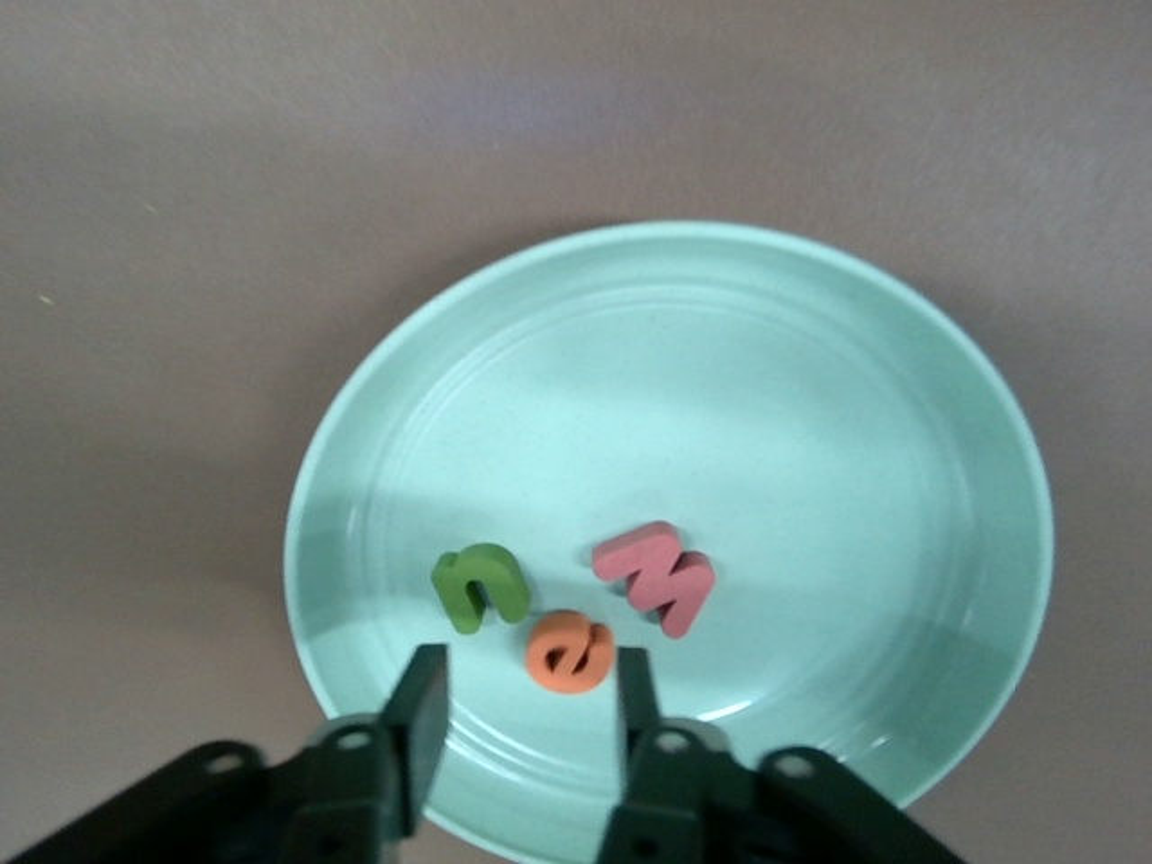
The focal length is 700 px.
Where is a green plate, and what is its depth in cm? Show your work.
Position in the image: (733, 382)
Edge pixels: (288, 598), (1042, 465)
Apparent size = sqrt((1042 - 288)**2 + (598 - 465)**2) = 766 px
True size ~ 19.1 cm
Depth = focal length * true size / apparent size = 700 * 19.1 / 766 = 17.5 cm
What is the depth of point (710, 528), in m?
0.20
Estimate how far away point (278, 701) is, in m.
0.23
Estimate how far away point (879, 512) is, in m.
0.20
